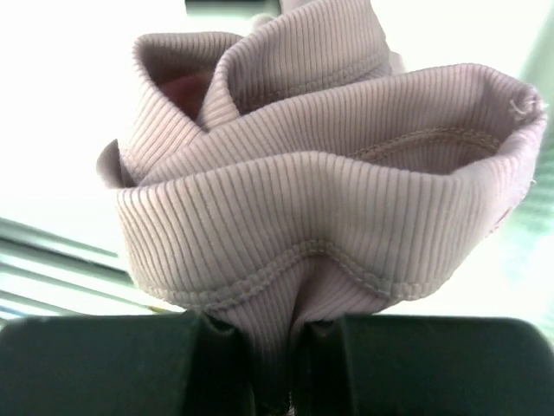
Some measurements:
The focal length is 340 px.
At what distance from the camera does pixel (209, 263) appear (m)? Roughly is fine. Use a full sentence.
In camera coordinates, pixel (209, 263) has a depth of 0.07 metres.
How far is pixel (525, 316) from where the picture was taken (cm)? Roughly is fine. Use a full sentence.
The estimated depth of pixel (525, 316) from the camera is 32 centimetres.
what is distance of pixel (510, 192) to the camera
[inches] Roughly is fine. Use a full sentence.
From the viewpoint of this photo, pixel (510, 192) is 3 inches away.
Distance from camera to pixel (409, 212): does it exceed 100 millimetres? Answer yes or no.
No.
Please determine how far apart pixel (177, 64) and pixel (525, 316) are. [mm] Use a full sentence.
The distance of pixel (177, 64) from pixel (525, 316) is about 372 millimetres.
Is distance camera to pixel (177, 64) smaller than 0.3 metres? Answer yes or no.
Yes.
